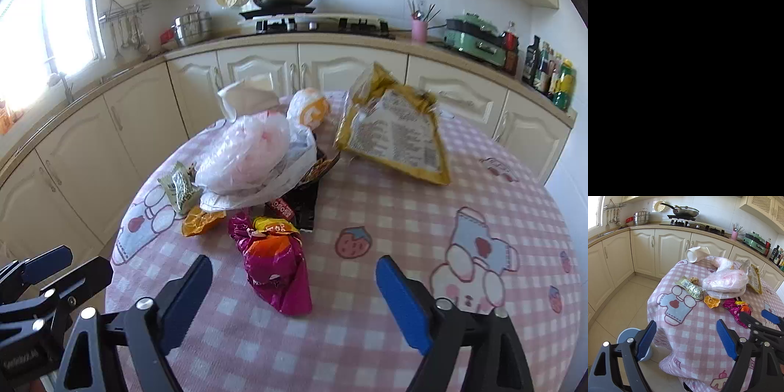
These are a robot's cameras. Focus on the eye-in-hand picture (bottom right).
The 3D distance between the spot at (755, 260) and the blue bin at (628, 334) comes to 133 centimetres.
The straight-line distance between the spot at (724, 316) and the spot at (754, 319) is 8 centimetres.
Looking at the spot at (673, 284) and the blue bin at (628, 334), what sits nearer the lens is the spot at (673, 284).
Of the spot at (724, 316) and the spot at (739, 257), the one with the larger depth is the spot at (739, 257).
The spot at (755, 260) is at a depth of 71 centimetres.
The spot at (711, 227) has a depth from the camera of 92 centimetres.
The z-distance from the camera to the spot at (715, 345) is 14 centimetres.
